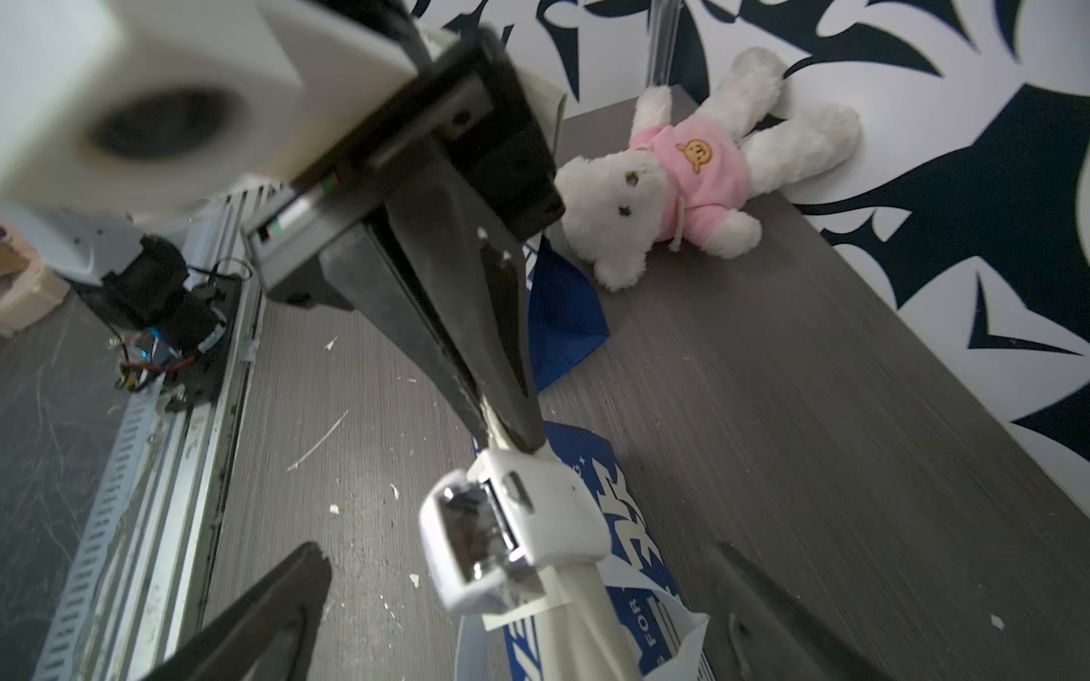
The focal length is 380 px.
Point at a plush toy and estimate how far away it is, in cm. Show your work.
Pixel: (671, 188)
Edges: (594, 266), (779, 94)
Apparent size = sqrt((779 - 594)^2 + (266 - 94)^2) = 253 px
Physical size: about 29.8 cm
Depth = focal length * physical size / apparent size = 380 * 29.8 / 253 = 44.8 cm
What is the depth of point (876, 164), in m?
0.383
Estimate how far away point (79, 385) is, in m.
0.494
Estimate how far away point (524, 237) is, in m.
0.156
